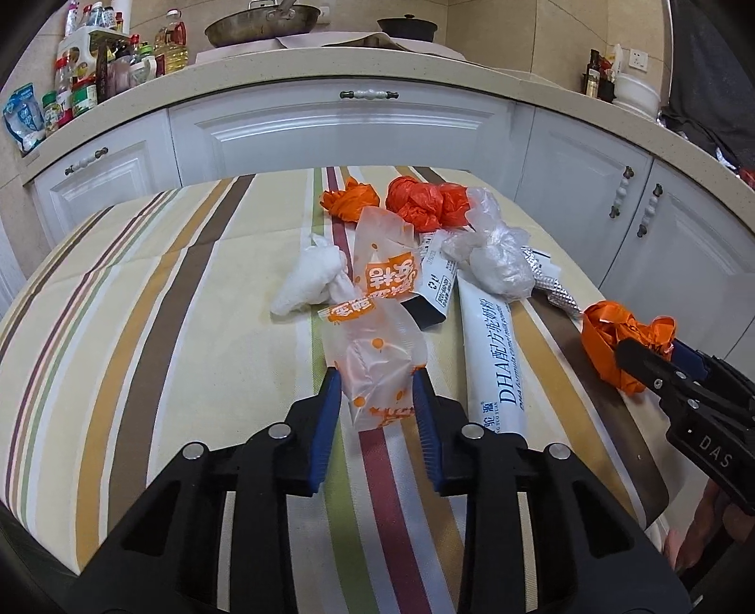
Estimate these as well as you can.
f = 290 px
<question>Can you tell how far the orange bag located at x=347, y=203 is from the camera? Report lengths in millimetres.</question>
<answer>258 millimetres.</answer>
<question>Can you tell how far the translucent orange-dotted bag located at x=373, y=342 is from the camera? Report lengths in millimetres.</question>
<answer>124 millimetres.</answer>
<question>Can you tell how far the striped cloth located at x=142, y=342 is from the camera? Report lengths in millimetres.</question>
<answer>156 millimetres.</answer>
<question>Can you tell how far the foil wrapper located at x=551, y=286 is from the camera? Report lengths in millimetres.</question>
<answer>193 millimetres.</answer>
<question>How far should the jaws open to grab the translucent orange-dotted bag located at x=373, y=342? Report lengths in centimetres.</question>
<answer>About 3.9 centimetres.</answer>
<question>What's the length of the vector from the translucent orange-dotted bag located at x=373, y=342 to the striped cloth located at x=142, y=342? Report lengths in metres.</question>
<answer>About 0.169 metres, straight-line.</answer>
